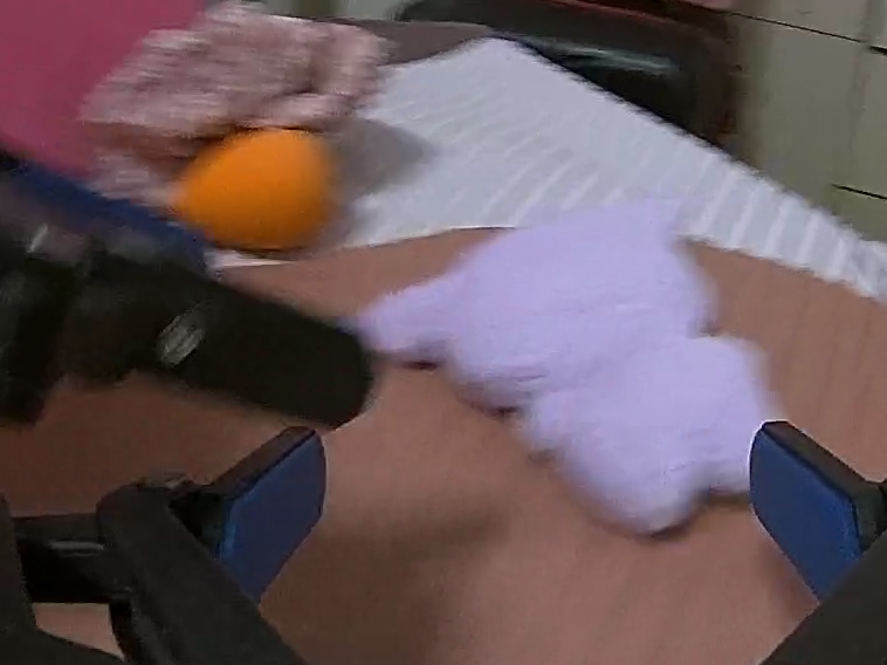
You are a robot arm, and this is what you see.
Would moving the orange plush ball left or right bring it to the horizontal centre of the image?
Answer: right
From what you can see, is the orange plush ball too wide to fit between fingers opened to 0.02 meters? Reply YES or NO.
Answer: YES
